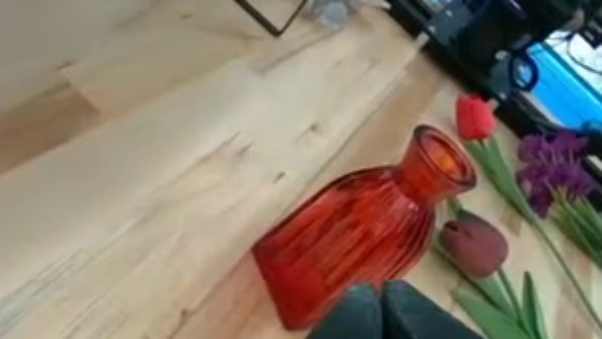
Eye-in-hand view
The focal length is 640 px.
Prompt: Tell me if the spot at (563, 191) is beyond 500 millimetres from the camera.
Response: yes

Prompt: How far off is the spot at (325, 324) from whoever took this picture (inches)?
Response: 3.4 inches

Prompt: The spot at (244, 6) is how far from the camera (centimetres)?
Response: 52.3 centimetres

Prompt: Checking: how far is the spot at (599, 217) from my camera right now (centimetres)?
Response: 71.4 centimetres

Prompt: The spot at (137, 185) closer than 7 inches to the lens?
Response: no

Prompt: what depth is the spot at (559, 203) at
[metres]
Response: 0.643 metres

